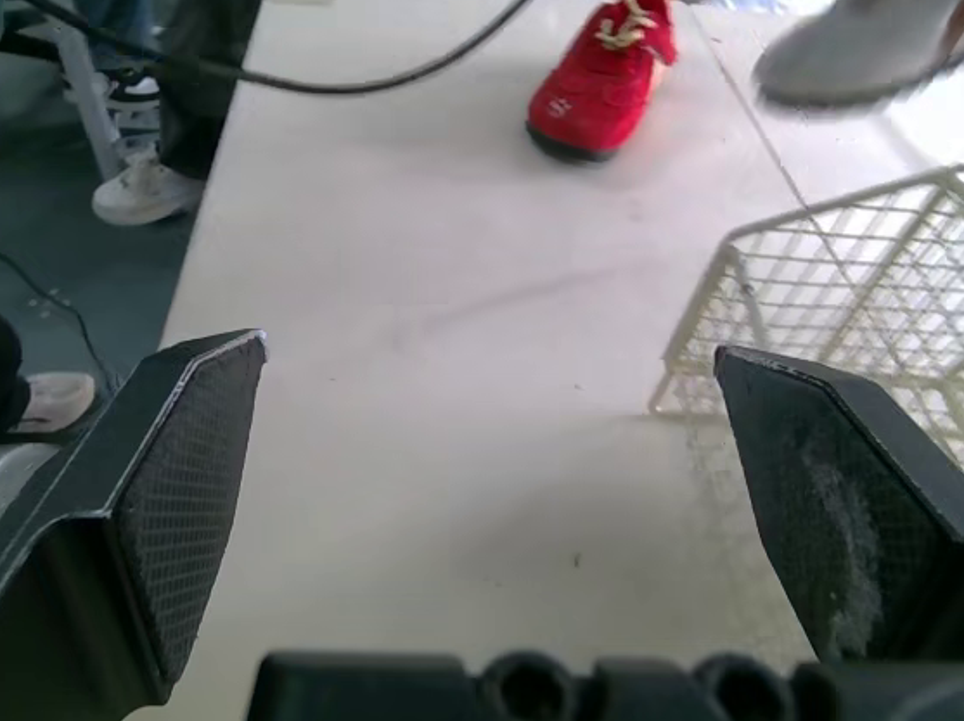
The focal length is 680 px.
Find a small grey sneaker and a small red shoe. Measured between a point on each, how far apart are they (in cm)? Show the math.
Small grey sneaker: pixel (61, 396), depth ≈ 100.3 cm
Small red shoe: pixel (589, 106), depth ≈ 42.3 cm
Gap in the image plane ≈ 70.9 cm
Depth gap = 100.3 − 42.3 = 58.0 cm
Distance = √(gap in the image plane² + depth gap²) = √(70.9² + 58.0²) = 91.6 cm
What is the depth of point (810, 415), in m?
0.08
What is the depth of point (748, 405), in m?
0.09
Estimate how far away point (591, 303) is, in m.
0.36
